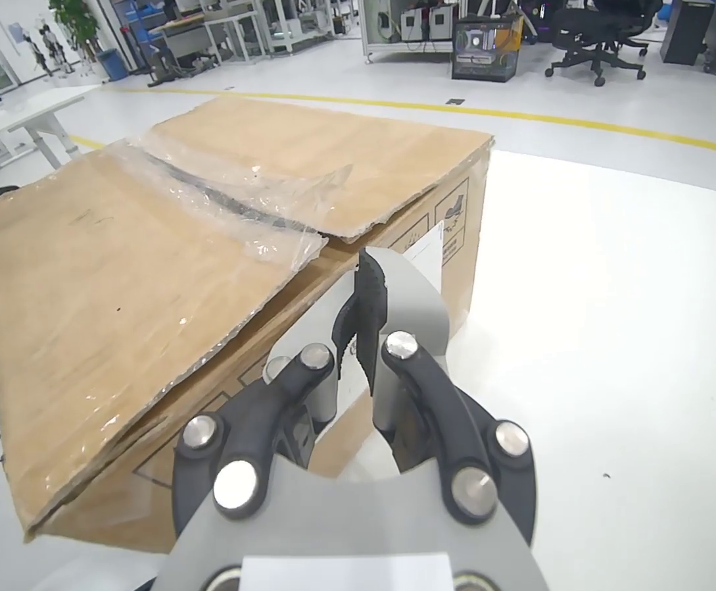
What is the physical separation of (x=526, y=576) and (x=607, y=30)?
128.44 inches

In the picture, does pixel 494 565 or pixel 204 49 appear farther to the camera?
pixel 204 49

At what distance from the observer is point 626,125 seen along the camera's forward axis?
1.657m

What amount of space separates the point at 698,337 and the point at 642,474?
13.5 centimetres

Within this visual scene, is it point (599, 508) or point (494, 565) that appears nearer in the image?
point (494, 565)

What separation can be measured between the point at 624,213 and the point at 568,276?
0.424 ft

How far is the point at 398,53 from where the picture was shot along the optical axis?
3.349m

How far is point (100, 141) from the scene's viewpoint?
9.329 feet

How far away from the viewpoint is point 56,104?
4.697ft

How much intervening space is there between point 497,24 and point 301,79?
6.603 ft

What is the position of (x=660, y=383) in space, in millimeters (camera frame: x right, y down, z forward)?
(228, 68, 225)

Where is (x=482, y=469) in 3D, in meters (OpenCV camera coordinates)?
(0.027, 0.038, 0.069)

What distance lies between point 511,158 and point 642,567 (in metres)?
0.458

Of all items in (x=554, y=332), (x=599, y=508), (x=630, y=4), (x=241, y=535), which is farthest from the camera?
(x=630, y=4)

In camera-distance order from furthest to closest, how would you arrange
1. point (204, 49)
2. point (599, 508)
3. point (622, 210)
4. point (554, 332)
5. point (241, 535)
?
point (204, 49), point (622, 210), point (554, 332), point (599, 508), point (241, 535)

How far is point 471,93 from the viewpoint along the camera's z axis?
2272mm

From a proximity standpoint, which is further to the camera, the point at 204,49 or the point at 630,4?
the point at 204,49

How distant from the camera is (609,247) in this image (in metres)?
0.314

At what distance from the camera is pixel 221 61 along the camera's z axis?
4.581 metres

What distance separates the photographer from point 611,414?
220 mm

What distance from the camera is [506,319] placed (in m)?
0.284

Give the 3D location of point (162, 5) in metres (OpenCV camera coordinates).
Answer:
(-3.054, -4.462, 4.364)

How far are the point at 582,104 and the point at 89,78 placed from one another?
750.2 centimetres
